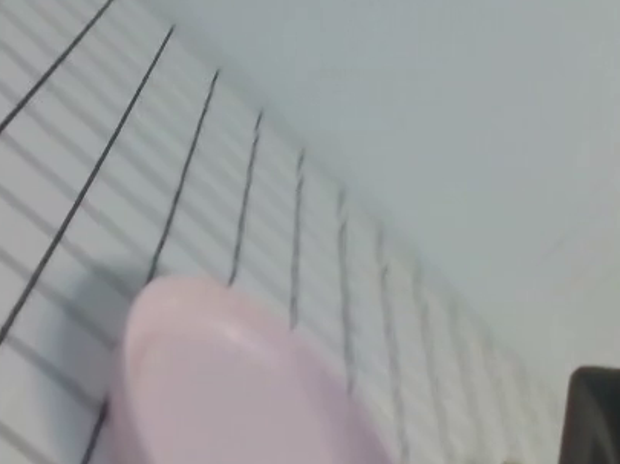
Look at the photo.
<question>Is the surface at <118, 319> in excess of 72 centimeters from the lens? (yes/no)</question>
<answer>no</answer>
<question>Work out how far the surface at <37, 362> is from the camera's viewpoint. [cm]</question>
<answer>That's 34 centimeters.</answer>
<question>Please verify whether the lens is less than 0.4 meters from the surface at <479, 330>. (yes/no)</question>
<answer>no</answer>
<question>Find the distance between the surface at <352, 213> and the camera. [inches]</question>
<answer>The camera is 31 inches from the surface at <352, 213>.</answer>
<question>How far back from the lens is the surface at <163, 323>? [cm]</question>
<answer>It's roughly 41 centimeters from the lens.</answer>
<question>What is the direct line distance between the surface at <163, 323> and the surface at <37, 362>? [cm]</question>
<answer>I'd say 8 centimeters.</answer>
